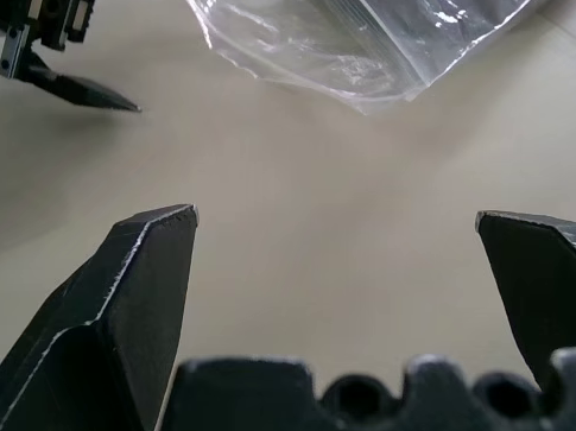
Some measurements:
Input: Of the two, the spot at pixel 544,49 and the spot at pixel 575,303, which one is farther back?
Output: spot at pixel 544,49
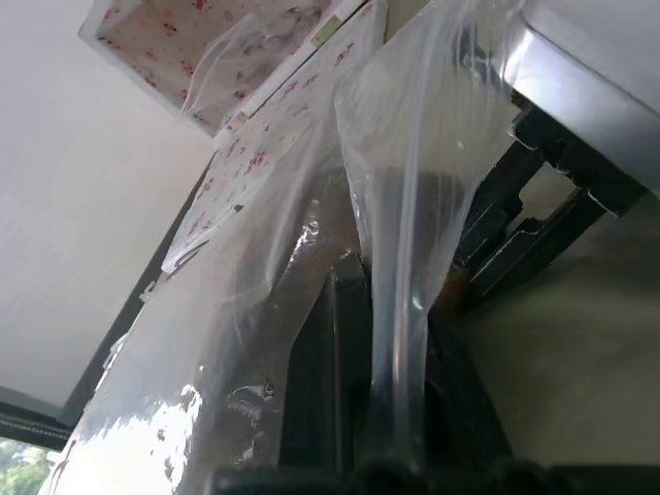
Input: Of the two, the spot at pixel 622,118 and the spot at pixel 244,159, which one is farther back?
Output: spot at pixel 244,159
